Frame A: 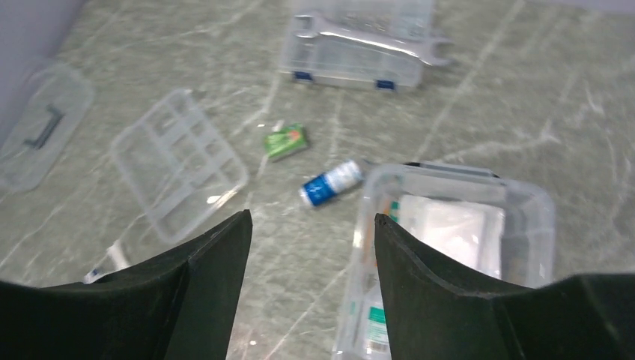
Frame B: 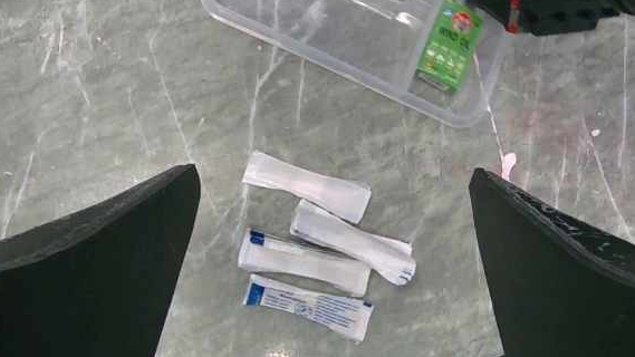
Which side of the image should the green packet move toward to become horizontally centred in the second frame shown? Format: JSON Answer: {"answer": "left"}
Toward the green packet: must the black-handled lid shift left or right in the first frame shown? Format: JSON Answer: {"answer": "right"}
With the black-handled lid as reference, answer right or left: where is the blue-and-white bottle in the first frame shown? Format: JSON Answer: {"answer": "right"}
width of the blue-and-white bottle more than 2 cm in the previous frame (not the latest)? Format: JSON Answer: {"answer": true}
